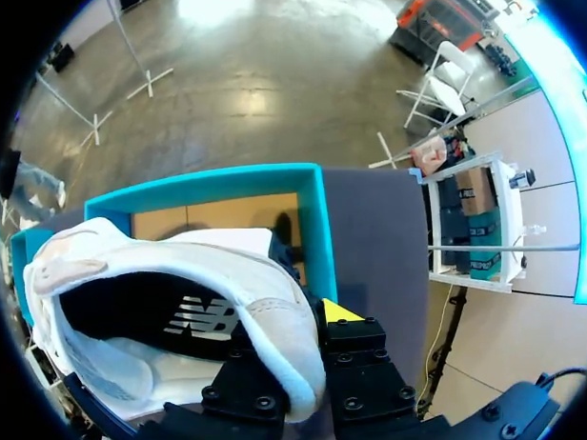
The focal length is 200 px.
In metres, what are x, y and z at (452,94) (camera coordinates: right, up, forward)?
(1.285, 1.077, 1.026)

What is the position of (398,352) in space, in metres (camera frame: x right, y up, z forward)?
(0.267, -0.346, 0.383)

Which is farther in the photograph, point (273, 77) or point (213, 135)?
point (273, 77)

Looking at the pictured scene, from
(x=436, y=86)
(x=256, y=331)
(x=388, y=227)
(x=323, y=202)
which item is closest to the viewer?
(x=256, y=331)

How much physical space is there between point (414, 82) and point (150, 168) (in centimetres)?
257.8

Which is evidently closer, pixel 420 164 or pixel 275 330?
pixel 275 330

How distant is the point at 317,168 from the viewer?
9.60 inches

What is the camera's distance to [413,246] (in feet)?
1.370

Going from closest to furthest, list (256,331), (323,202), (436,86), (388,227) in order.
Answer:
(256,331) → (323,202) → (388,227) → (436,86)

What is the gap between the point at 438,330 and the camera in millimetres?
1295

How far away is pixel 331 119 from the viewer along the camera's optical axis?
1.278m

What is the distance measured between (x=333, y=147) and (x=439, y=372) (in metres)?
2.305

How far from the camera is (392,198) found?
1.371 feet

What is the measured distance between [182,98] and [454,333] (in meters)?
3.073

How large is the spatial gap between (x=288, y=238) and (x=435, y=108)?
87.86 inches

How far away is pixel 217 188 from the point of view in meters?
0.272

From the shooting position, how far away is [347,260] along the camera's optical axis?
390 mm

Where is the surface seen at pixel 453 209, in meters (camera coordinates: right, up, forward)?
(1.098, 0.087, 1.068)

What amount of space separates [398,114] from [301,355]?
1882mm

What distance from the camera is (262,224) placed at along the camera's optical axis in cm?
36.2

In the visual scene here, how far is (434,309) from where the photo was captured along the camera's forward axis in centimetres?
130.0

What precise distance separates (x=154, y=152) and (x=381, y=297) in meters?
1.469

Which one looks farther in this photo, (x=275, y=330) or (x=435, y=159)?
(x=435, y=159)
